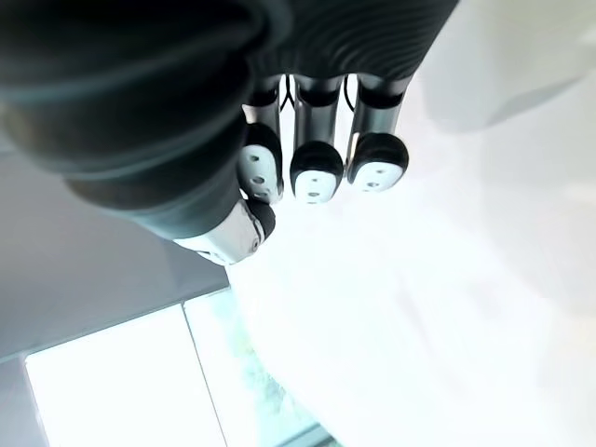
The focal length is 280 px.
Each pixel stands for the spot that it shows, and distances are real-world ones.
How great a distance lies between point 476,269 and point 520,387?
0.281 ft

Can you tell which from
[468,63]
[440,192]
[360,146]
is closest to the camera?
[360,146]

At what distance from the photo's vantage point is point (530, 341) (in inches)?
6.62

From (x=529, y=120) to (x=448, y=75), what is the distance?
4.9 centimetres

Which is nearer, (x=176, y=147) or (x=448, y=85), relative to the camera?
(x=176, y=147)

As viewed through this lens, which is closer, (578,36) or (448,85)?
(578,36)

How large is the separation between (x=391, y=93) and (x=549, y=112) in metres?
0.089

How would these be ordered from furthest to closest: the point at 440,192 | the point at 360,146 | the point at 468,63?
the point at 440,192
the point at 468,63
the point at 360,146

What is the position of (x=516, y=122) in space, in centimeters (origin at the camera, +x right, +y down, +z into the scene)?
(11.1, -5.5, 13.7)

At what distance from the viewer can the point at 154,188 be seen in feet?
0.198

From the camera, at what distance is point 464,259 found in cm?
18.6

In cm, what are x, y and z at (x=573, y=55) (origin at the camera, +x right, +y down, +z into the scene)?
(11.6, -7.4, 11.1)

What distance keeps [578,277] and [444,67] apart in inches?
5.08

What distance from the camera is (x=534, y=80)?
125 mm

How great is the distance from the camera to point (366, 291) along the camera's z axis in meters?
0.292

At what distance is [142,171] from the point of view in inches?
2.25

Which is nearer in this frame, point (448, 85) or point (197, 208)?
point (197, 208)

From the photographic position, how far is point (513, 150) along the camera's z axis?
142 mm

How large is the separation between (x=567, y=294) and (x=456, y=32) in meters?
0.148

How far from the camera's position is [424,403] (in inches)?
10.92

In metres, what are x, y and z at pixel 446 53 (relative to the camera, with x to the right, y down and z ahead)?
(0.085, -0.098, 0.152)

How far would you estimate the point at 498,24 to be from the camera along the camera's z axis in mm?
128

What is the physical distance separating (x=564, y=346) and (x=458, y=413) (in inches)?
4.99
